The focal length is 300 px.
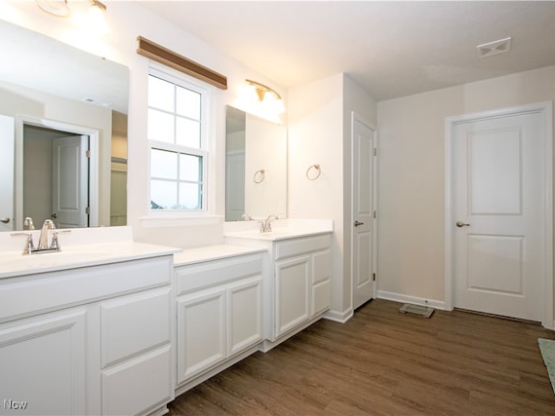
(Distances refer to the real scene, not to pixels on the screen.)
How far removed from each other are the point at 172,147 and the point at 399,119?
2.67 metres

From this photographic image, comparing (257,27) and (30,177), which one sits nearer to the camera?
(30,177)

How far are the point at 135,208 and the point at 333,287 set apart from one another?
1970 millimetres

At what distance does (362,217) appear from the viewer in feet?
10.9

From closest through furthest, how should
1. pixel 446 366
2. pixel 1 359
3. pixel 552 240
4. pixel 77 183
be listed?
pixel 1 359 < pixel 77 183 < pixel 446 366 < pixel 552 240

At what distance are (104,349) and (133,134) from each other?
4.22ft

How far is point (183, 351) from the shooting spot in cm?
169

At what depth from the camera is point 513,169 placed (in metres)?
2.93

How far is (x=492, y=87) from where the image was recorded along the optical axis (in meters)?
2.98

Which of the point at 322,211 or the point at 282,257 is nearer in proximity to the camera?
the point at 282,257

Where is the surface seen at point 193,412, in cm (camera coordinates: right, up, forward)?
(-45, -111, 163)

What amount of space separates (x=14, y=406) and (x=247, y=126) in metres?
2.36

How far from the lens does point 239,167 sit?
2.72m

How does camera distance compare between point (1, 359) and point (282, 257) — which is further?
point (282, 257)

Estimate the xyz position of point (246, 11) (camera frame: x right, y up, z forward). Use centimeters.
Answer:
(-21, 132, 200)

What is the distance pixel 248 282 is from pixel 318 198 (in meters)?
1.29

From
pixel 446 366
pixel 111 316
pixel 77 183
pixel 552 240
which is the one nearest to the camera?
pixel 111 316

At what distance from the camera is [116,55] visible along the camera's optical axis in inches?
74.4

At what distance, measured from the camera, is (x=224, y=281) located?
1.94 m

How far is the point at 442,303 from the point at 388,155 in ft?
5.90

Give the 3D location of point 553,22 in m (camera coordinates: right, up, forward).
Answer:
(1.95, 1.31, 2.05)

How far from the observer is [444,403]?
5.53 ft

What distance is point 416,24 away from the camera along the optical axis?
2.10 m
